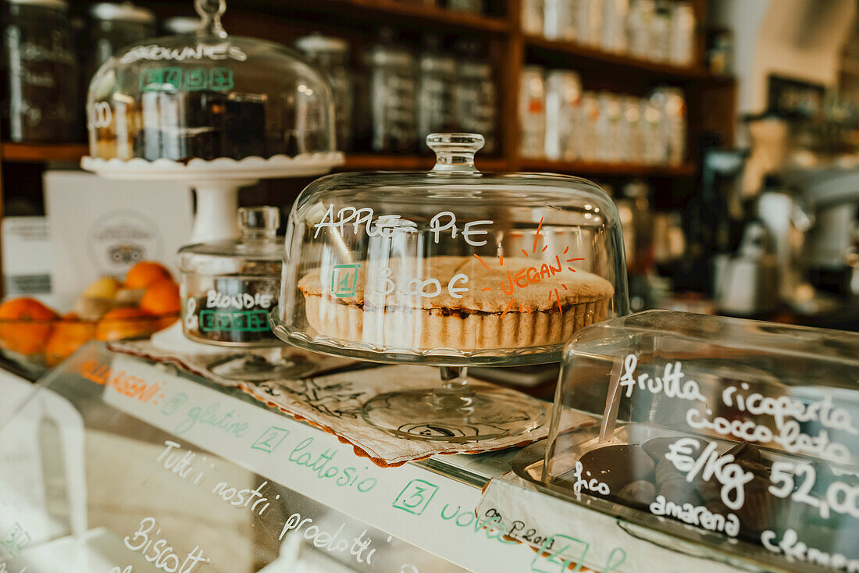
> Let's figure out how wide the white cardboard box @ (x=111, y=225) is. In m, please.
Close to 0.201 metres.
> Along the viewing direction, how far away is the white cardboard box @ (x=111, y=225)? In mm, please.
The white cardboard box @ (x=111, y=225) sits about 1542 millimetres away.
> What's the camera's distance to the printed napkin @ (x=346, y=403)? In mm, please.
About 960 millimetres.
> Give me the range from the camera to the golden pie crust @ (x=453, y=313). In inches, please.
It's roughly 33.2 inches from the lens.
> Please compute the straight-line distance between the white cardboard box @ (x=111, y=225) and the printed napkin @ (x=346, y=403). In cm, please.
roughly 72.0 centimetres
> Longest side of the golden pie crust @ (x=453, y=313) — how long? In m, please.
About 0.239 metres.
